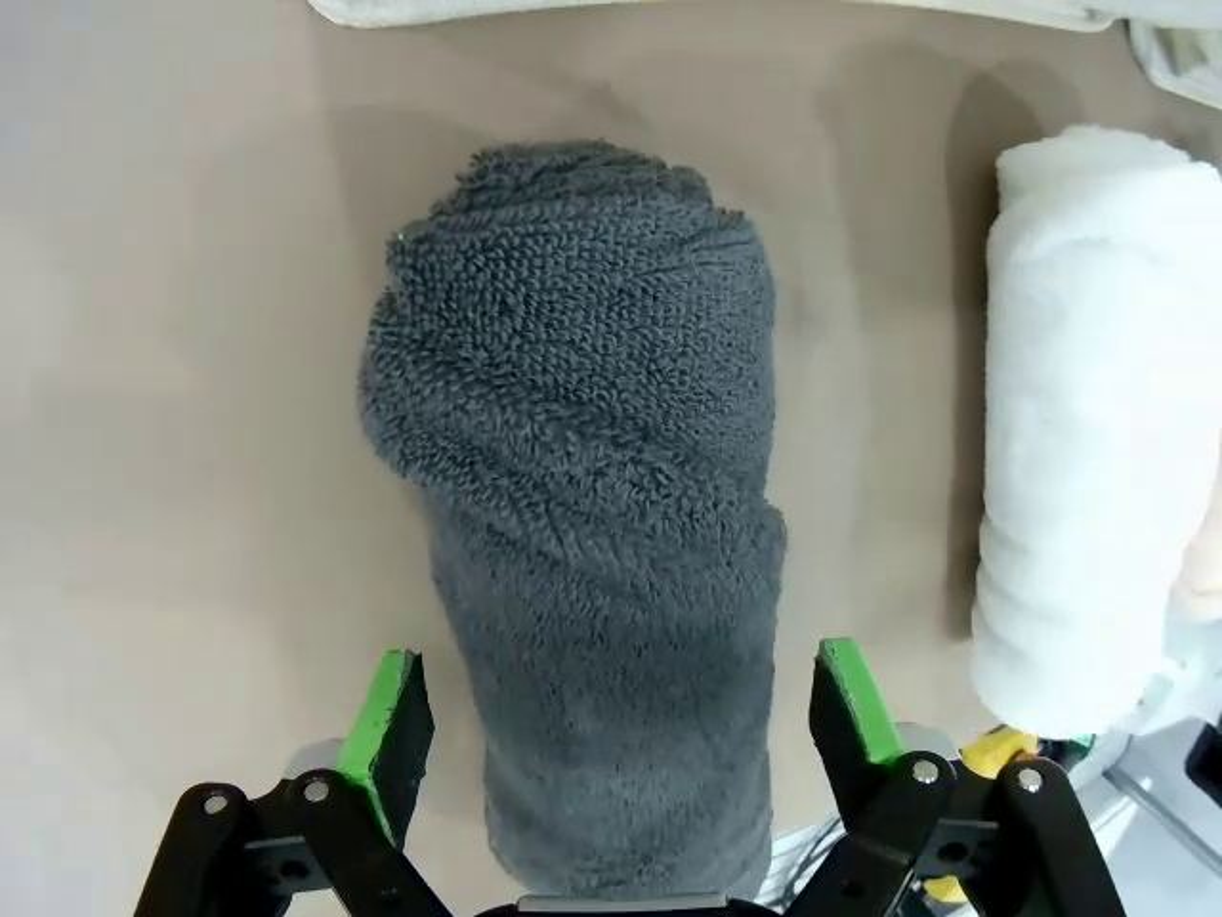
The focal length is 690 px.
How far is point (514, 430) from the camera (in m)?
0.10
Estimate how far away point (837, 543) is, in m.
0.22
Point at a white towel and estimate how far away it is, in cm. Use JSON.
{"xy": [1089, 423], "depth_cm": 16.6}
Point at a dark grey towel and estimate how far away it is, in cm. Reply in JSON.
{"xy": [585, 518], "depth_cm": 10.6}
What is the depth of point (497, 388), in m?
0.10
